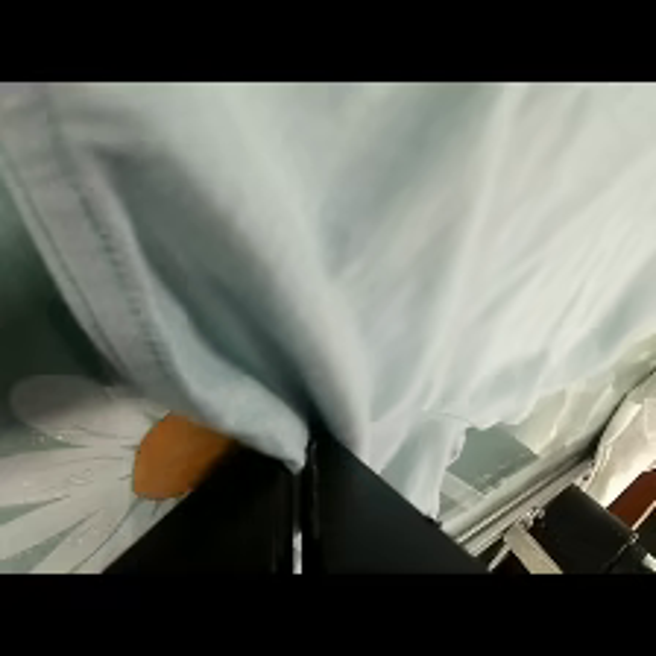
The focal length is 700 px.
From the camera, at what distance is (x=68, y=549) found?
16.8 cm

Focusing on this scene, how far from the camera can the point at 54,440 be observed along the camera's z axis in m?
0.140

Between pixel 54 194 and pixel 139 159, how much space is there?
14 millimetres

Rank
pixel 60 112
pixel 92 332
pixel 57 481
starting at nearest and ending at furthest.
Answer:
1. pixel 60 112
2. pixel 92 332
3. pixel 57 481

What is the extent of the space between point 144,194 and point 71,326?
0.029 metres

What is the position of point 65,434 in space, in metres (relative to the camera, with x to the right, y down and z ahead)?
(-0.048, 0.019, 0.141)

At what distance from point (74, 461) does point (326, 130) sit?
8.6 centimetres

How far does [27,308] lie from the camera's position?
11.6cm

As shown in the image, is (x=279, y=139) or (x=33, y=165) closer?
(x=33, y=165)

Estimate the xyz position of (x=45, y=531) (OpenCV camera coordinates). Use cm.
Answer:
(-5.8, 4.3, 15.7)

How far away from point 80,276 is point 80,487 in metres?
0.060

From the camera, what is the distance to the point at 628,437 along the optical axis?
2.351 ft

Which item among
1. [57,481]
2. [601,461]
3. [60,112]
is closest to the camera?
[60,112]

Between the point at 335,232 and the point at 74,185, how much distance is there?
68mm

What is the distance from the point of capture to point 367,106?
14.2 centimetres

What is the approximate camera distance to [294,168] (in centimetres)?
13.6

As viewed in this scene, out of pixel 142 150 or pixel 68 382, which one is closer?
pixel 142 150

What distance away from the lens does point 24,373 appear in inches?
4.89

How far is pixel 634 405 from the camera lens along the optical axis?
693 millimetres

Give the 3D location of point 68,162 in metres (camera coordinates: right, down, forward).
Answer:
(-0.034, -0.026, 0.101)

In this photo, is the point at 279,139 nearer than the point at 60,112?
No

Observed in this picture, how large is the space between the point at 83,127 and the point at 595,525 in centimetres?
64.5

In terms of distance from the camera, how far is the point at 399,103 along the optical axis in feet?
0.484
